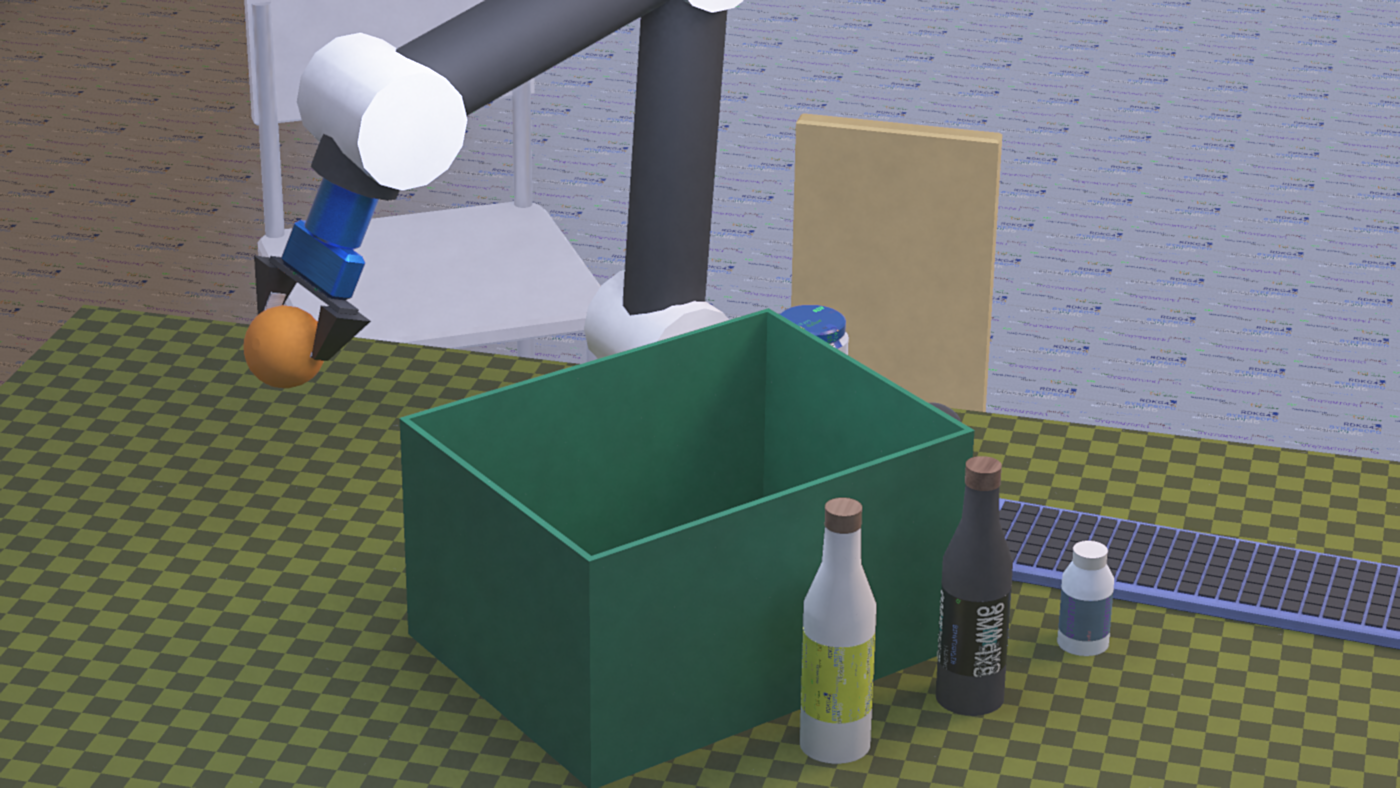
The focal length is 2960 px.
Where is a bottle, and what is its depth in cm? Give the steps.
Location: (975, 600)
Edges: (941, 583), (1011, 588)
Size in the image = √((1011 − 941)² + (588 − 583)²) = 70 px
Actual size ≈ 5.9 cm
Depth = focal length × actual size / size in the image = 2960 × 5.9 / 70 = 249.5 cm
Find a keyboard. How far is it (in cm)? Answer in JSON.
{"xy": [1212, 574], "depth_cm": 275.3}
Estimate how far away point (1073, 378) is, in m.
5.004
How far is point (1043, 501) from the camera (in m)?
2.910
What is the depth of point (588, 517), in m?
2.744
